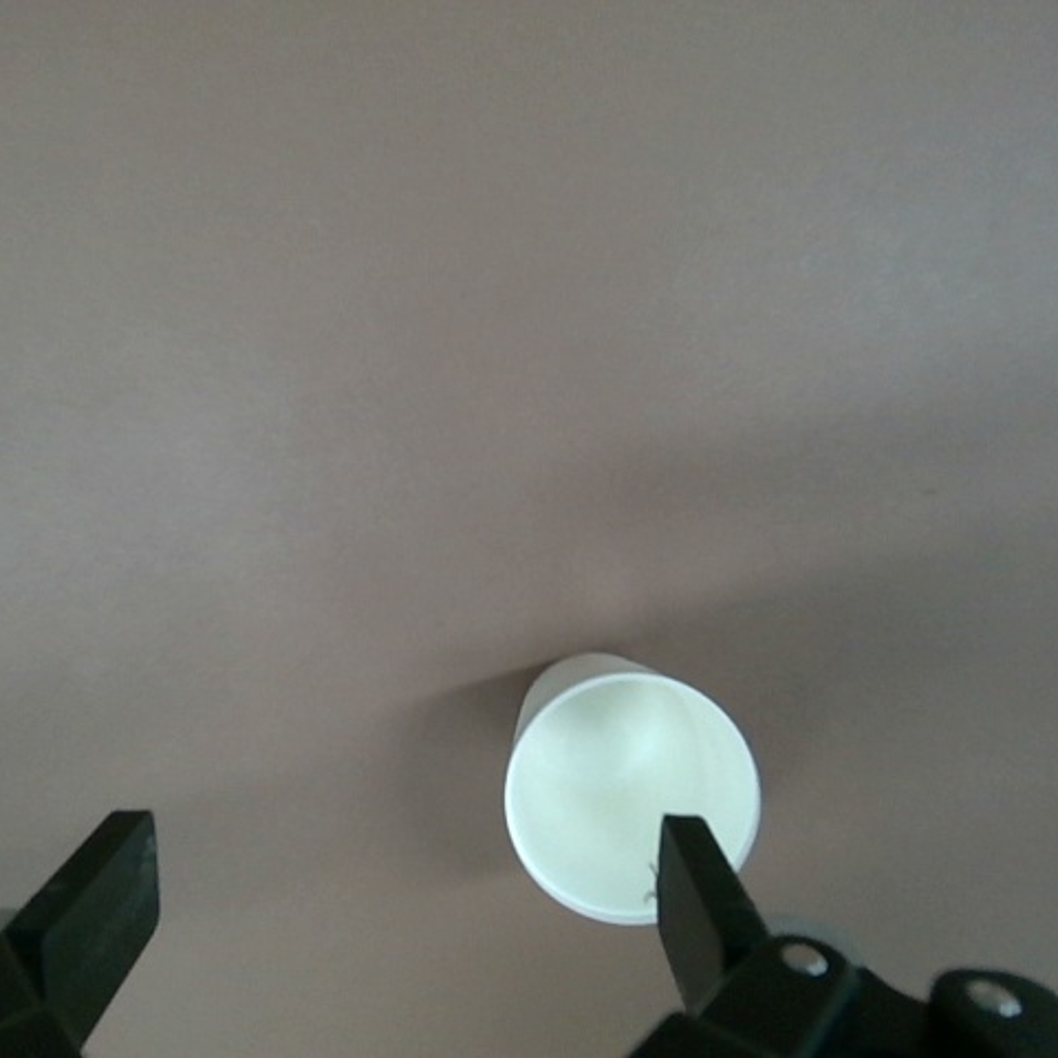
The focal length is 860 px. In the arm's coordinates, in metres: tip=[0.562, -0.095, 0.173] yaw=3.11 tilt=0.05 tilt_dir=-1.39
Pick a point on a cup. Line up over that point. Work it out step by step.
Cup: at (622, 748)
Spot straight below the gripper: (440, 676)
Offset right in the image ≈ 0.072 m
Offset up in the image ≈ -0.030 m
Image right, in the arm's axes = (cos(yaw), sin(yaw)) = (cos(3.11), sin(3.11)) = (-1.000, 0.032)
Image up, in the arm's axes = (-sin(yaw), cos(yaw)) = (-0.032, -1.000)
Move = offset right × image right + offset up × image up = 0.072 × (-1.000, 0.032) + (-0.030) × (-0.032, -1.000) = (-0.071, 0.032) m
Goal = tip + move = (0.562, -0.095) + (-0.071, 0.032) = (0.491, -0.063) m
Distance to move = √((-0.071)² + 0.032²) = 0.078 m
Lined up before the move (within 0.02 m)? 0.078 ≥ 0.02, so no
